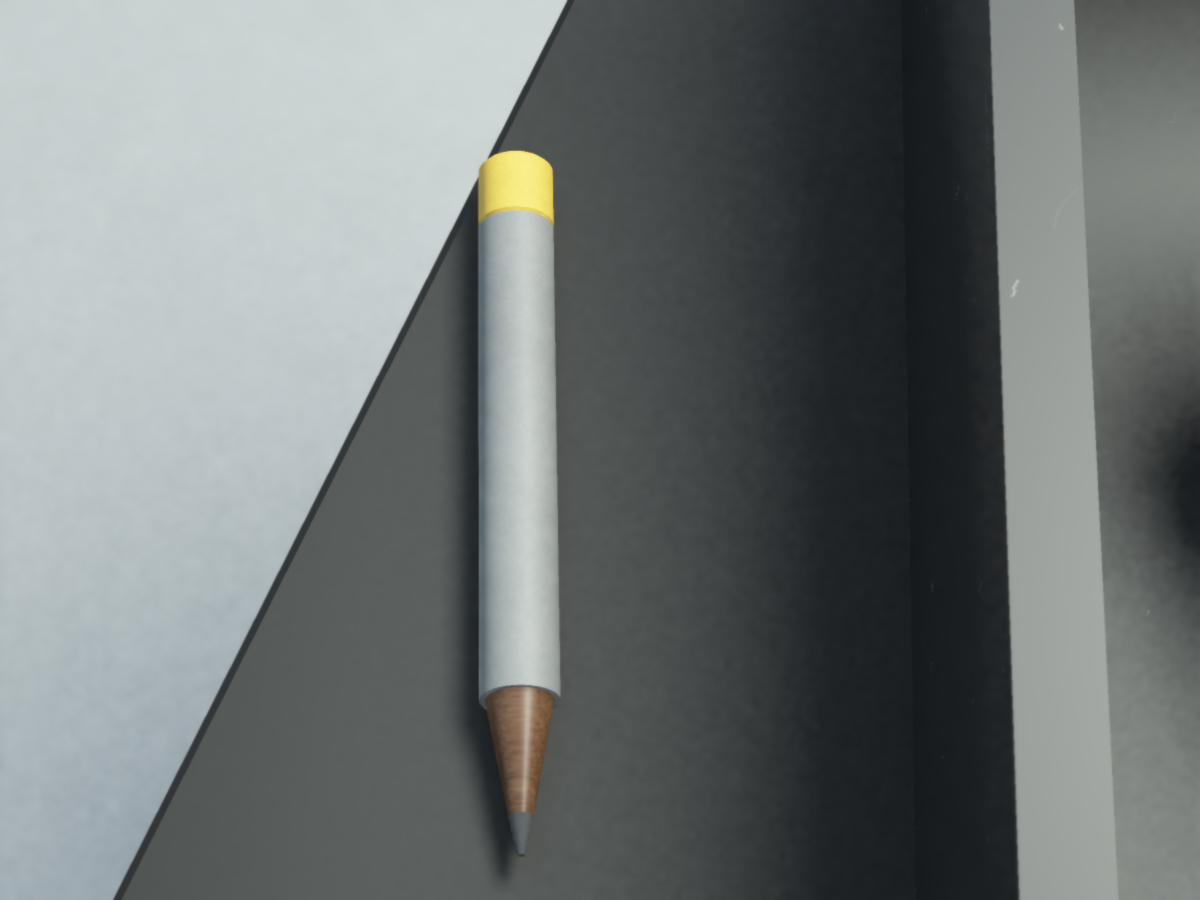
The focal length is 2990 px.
Need depth of the marker at pixel column 518, row 474 from the camera. No need to be exact. Answer: ~57 centimeters
Would you say the spot at column 974, row 77 lies more than 100 centimeters from where the camera is? Answer: no
Tell me how far into the scene the spot at column 273, row 490 sits, measured from the camera. No need to be exact. Answer: ~139 centimeters
Roughly how far is the spot at column 273, row 490 from the marker at pixel column 518, row 474 in the actual scene? No need to be exact. Answer: ~83 centimeters
camera distance: the spot at column 1163, row 167 less than the spot at column 12, row 117? Answer: yes
Report the depth value at the spot at column 1122, row 805. No need to be exact. Answer: ~55 centimeters
